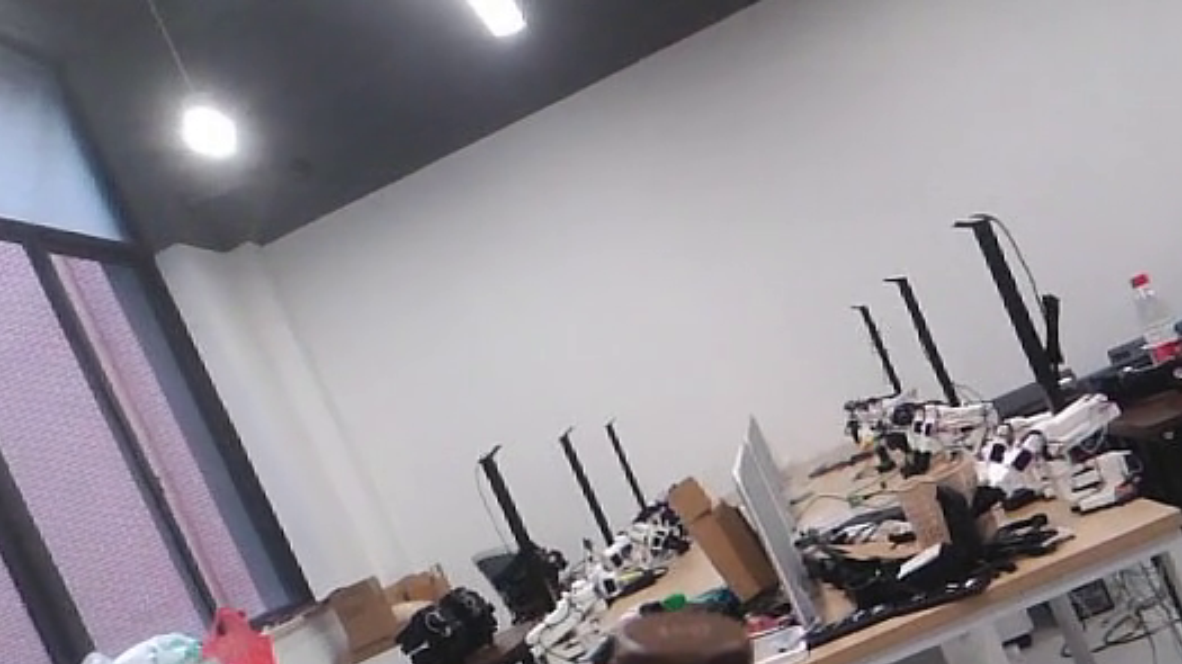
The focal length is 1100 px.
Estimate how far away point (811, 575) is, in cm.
230.9
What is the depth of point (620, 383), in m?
5.053
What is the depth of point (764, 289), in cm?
487.9
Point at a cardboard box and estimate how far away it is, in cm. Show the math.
Location: (723, 530)
Endpoints: (710, 514), (761, 591)
Size in pixels = sqrt((761 - 710)^2 + (591 - 514)^2) = 92 px
True size: about 18.9 cm
Depth = focal length * true size / size in pixels = 1100 * 18.9 / 92 = 226.0 cm
